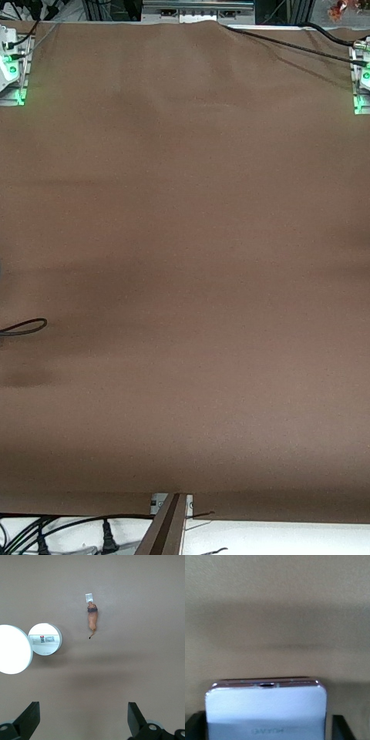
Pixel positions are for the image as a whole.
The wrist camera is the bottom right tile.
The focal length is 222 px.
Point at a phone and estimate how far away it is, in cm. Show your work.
Location: (265, 728)
Edges: (207, 727), (325, 727)
Span in pixels = 325 − 207 = 118 px
Physical span ≈ 7.4 cm
Depth = focal length × physical span / span in pixels = 222 × 7.4 / 118 = 13.9 cm
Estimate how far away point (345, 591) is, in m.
0.139
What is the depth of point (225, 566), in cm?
12.8
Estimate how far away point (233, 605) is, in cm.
13.3
